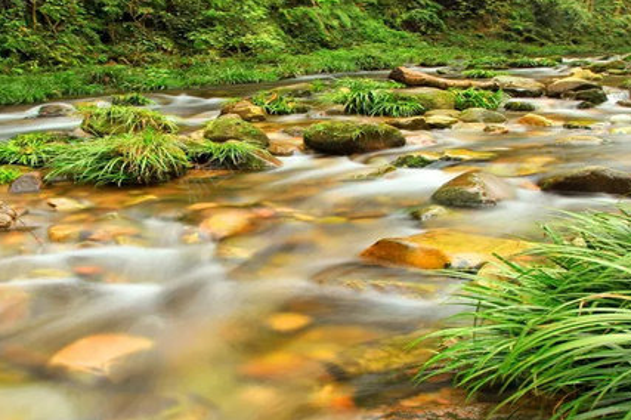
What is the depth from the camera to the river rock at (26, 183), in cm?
594.9
